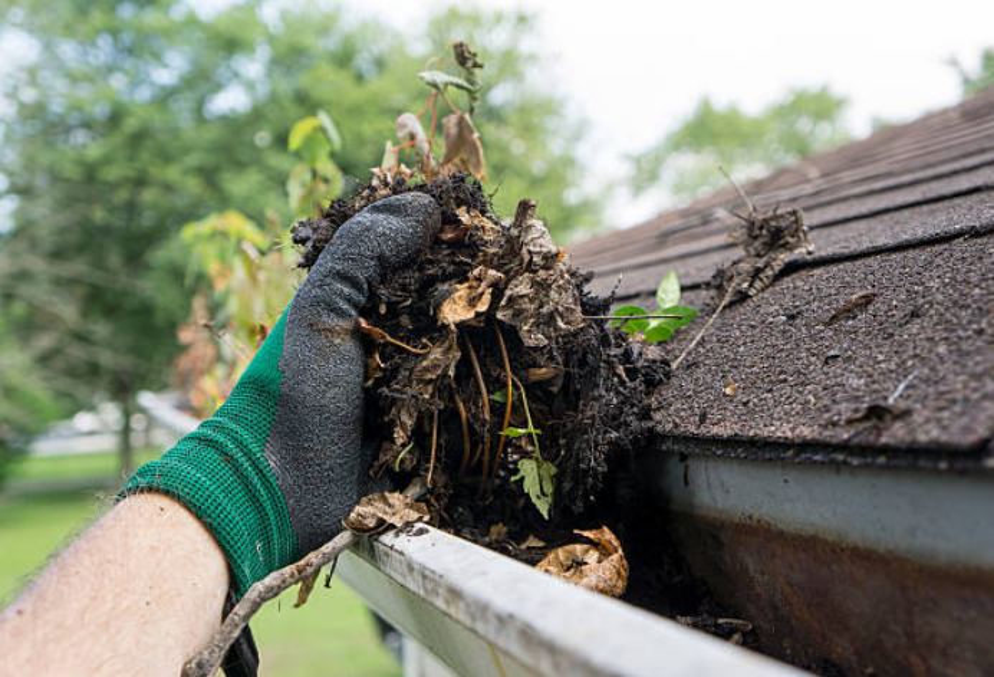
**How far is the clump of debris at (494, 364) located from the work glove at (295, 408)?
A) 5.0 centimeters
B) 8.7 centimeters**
B

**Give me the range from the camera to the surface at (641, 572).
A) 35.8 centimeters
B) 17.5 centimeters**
A

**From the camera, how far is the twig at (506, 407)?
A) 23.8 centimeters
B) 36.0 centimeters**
B

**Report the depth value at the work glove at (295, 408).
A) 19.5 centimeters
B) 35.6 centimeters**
B

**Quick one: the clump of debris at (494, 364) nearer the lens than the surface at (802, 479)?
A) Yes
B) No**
B

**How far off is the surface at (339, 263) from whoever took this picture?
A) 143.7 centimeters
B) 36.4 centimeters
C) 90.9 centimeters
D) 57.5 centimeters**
B

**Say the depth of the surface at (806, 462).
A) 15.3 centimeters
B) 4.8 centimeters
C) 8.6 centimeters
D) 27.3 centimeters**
D

